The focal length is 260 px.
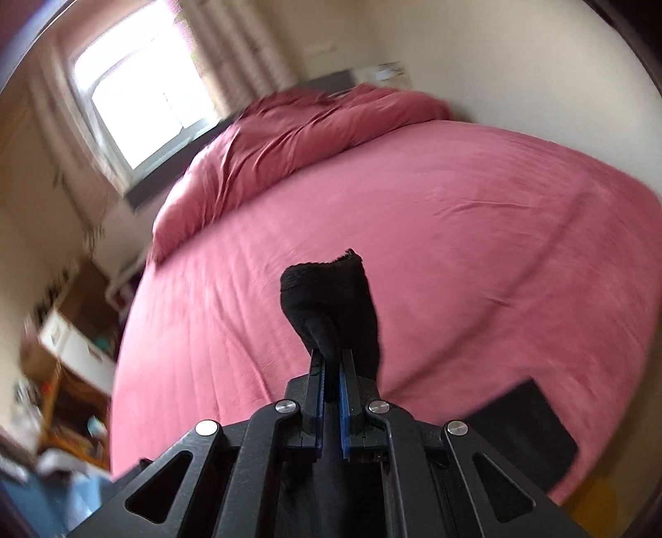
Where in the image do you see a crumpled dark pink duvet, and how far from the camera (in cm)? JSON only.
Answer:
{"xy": [290, 137], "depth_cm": 96.2}

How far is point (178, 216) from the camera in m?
0.917

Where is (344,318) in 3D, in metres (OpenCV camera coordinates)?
(0.006, 0.014, 0.116)

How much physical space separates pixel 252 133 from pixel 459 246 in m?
1.105

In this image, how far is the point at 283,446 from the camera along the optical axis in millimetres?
63

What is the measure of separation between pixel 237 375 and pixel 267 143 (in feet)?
3.238

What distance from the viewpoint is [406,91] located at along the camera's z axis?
1.050m

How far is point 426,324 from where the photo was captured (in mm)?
329

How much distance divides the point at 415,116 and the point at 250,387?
1335 millimetres

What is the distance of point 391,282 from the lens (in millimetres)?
402

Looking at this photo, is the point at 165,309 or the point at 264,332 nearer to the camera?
the point at 264,332

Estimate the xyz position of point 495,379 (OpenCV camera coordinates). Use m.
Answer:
(0.196, 0.109, 0.241)

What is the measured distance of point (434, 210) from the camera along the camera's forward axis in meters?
0.492

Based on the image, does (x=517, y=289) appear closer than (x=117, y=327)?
Yes

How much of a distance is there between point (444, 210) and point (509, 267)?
20.2cm

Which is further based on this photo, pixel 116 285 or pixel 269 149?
pixel 116 285

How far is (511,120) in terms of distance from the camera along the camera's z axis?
94.9 cm

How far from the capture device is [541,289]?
28.6cm

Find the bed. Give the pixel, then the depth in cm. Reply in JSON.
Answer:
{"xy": [455, 232], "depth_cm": 42.6}

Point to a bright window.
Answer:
[145,91]
